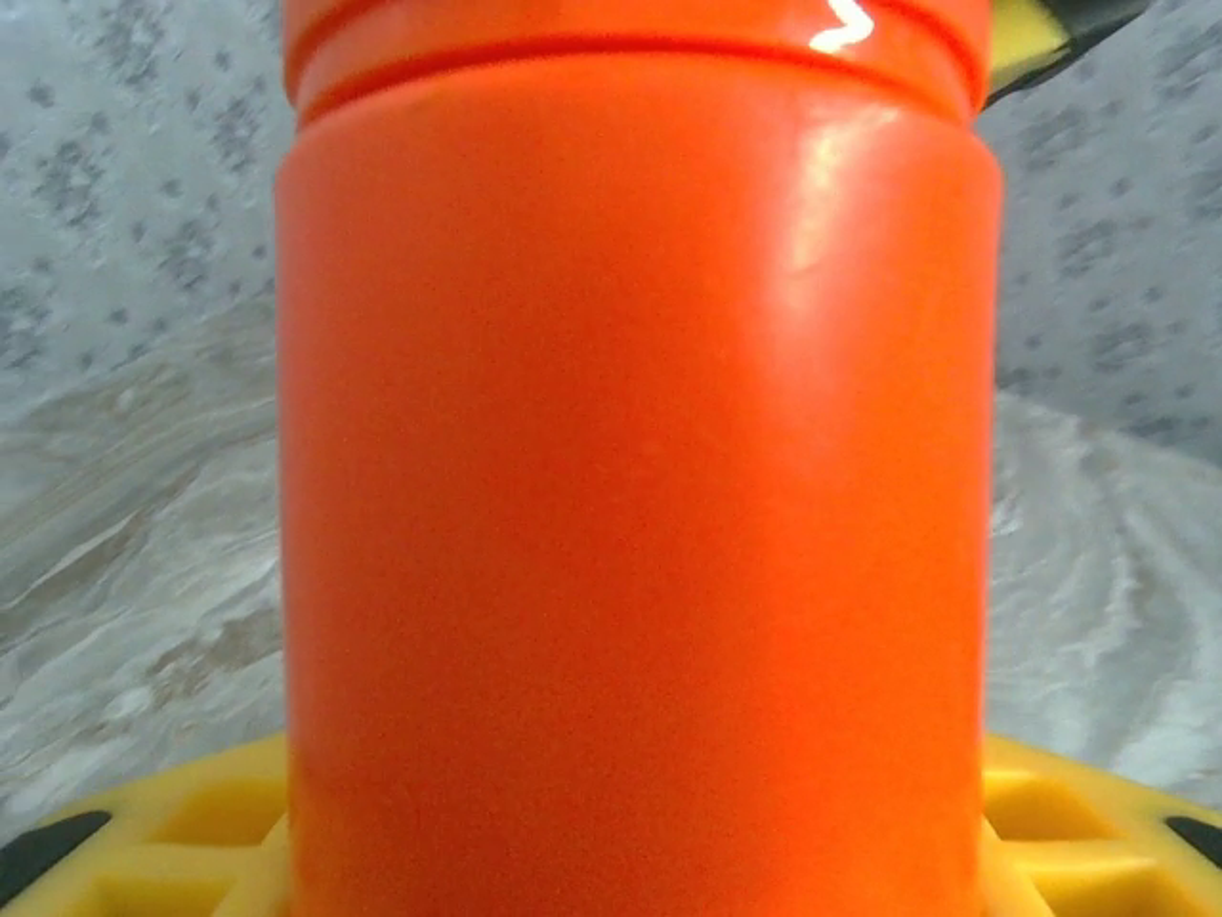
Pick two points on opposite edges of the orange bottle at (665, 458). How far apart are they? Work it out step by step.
True size ≈ 5.1 cm
Opposite edges: (283, 458), (988, 458)
Apparent size = 988 - 283 = 705 px
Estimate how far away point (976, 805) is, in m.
0.058
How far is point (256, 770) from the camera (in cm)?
7.0
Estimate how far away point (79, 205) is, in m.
0.421
